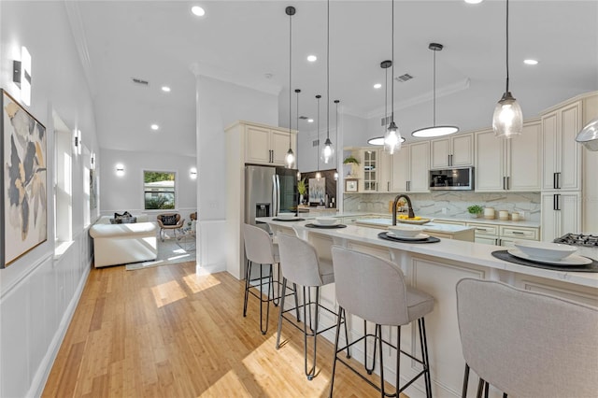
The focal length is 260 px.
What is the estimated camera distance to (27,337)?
1.66 m

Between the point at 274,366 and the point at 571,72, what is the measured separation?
471 centimetres

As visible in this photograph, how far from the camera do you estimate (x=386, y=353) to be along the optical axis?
6.19ft

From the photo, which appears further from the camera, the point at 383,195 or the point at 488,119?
the point at 383,195

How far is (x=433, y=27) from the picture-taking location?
10.2ft

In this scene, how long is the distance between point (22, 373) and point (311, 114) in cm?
627

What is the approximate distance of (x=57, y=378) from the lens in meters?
1.95

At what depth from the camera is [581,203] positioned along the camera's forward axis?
113 inches

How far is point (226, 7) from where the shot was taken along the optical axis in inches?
114

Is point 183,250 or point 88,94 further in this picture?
point 183,250

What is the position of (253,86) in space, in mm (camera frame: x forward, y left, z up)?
(4828, 835, 2074)

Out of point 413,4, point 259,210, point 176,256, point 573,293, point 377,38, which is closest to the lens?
point 573,293

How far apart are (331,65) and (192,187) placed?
7.20m

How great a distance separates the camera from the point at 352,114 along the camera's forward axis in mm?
6445

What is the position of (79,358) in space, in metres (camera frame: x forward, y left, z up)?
(2.19, 1.83, -1.33)

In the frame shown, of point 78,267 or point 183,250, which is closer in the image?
point 78,267

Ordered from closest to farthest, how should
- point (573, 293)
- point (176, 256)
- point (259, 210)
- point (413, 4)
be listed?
point (573, 293), point (413, 4), point (259, 210), point (176, 256)

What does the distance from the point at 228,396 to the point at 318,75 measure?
4.52 meters

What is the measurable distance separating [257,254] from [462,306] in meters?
1.91

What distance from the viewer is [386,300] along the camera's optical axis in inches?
54.6

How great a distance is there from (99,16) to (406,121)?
547 cm

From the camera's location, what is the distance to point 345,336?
2232mm

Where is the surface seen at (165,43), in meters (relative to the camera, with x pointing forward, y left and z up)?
(3.62, 1.84, 2.15)
